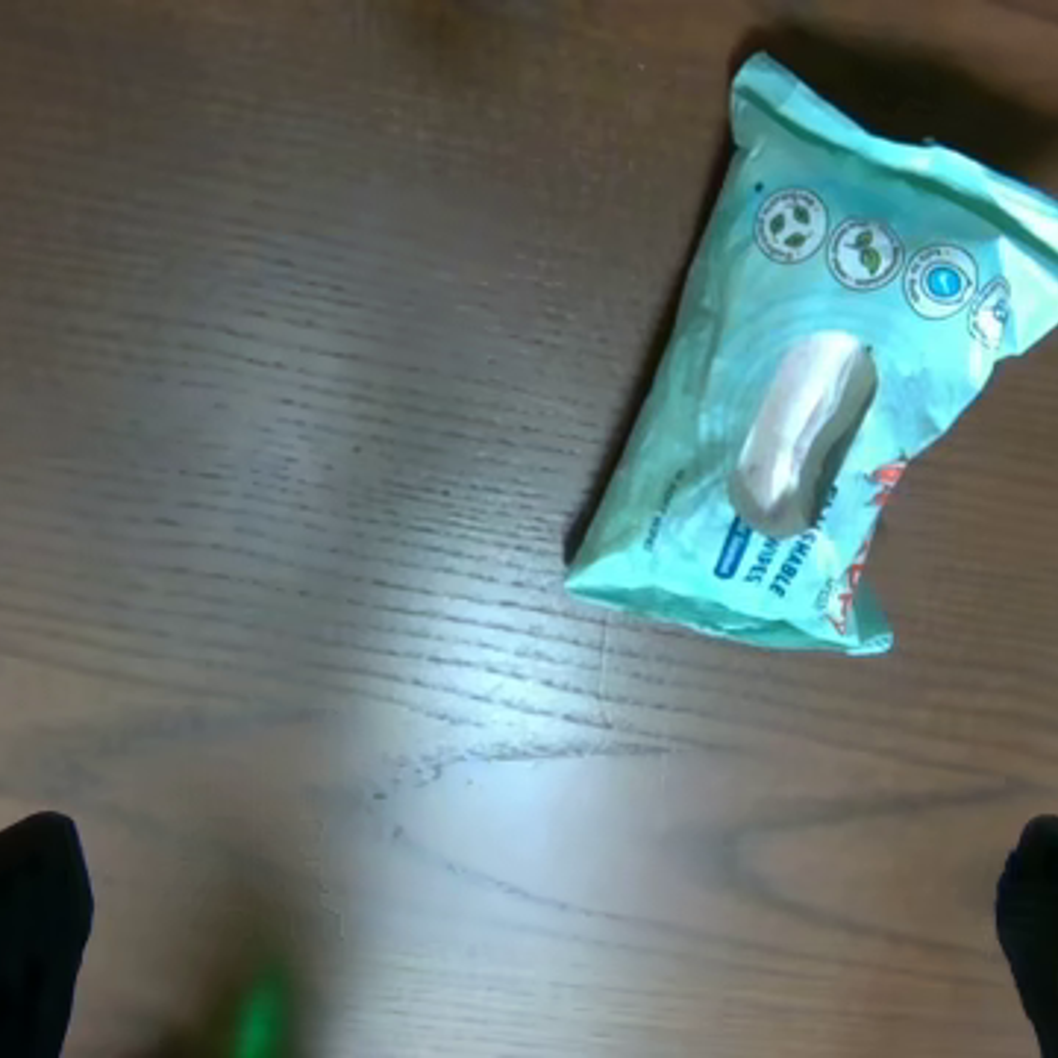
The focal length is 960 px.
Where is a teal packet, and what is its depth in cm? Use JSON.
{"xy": [844, 383], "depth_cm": 18.9}
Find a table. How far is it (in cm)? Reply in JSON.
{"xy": [36, 442], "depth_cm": 23.1}
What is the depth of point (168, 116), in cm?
19.8
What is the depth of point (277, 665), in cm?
26.5
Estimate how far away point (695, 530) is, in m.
0.211
